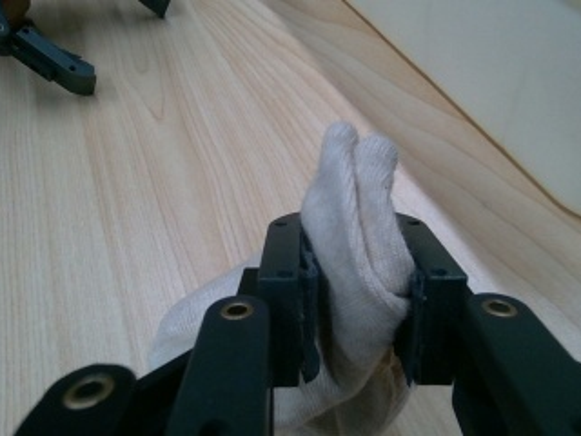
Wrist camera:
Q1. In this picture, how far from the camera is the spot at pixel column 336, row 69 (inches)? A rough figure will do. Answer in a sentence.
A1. Seen from the camera, the spot at pixel column 336, row 69 lies at a depth of 9 in.

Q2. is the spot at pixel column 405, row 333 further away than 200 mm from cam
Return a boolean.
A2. False

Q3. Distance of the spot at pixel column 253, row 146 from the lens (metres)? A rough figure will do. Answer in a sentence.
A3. The depth of the spot at pixel column 253, row 146 is 0.20 m.

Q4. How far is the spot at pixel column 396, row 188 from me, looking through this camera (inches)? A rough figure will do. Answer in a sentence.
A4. Seen from the camera, the spot at pixel column 396, row 188 lies at a depth of 7 in.

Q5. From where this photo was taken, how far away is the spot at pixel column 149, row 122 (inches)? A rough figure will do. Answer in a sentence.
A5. The depth of the spot at pixel column 149, row 122 is 9 in.

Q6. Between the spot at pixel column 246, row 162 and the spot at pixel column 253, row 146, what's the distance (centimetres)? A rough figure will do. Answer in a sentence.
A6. The real-world distance between the spot at pixel column 246, row 162 and the spot at pixel column 253, row 146 is approximately 1 cm.

